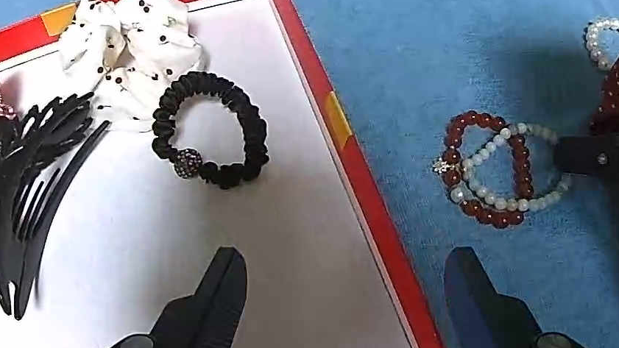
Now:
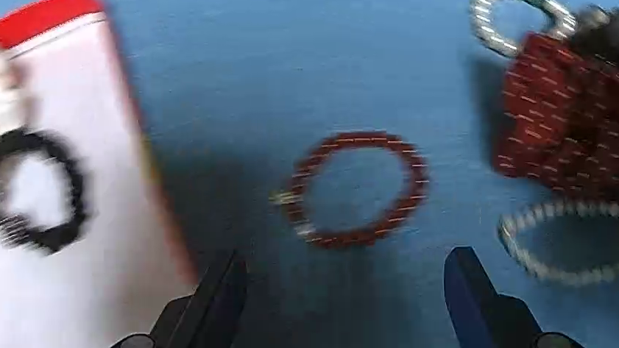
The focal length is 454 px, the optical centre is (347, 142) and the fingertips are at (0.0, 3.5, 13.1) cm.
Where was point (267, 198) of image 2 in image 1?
[428, 165]
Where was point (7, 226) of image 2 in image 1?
[175, 160]
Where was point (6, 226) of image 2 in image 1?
[174, 160]
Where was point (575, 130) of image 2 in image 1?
out of view
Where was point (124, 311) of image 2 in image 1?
[297, 250]
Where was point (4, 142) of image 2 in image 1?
[190, 81]
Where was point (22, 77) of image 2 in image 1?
[194, 30]
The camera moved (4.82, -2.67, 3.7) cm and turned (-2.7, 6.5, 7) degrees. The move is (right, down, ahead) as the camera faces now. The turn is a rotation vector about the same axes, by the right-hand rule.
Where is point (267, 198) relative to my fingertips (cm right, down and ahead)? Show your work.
Match in image 1: (428, 165)
Lens distortion: small
Corrected for the turn = (428, 165) rotated by (2.7, -6.5, -7) degrees = (377, 137)
Disparity in x = 377 − 267 = 110 px
Pixels from centre = 377 − 347 = 30 px
Depth = (focal length × move right − pixels from centre × move ahead) ÷ disparity = (454 × 4.82 − 30 × 3.7) ÷ 110 = (2188.28 − 111) ÷ 110 = 2077.28 ÷ 110 = 18.9 cm
Right of the camera = (x − centre x) × depth ÷ focal length = (267 − 347) × 18.9 ÷ 454 = -3.3 cm
Down from the camera = (y − centre y) × depth ÷ focal length = (198 − 142) × 18.9 ÷ 454 = 2.3 cm
From the fingertips = (right, down, depth) − fingertips = (-3.3, 2.3, 18.9) − (0.0, 3.5, 13.1) = (-3.3, -1.2, 5.8) cm
Between the fingers? no
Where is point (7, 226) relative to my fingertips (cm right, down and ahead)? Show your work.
Match in image 1: (175, 160)
Lens distortion: too large to triangulate
Estimated depth ≈ 15.1 cm
Right of the camera ≈ -14.5 cm
Down from the camera ≈ 3.6 cm
From the fingertips = (right, down, depth) − fingertips = (-14.5, 3.6, 15.1) − (0.0, 3.5, 13.1) = (-14.5, 0.1, 2.0) cm
Between the fingers? no
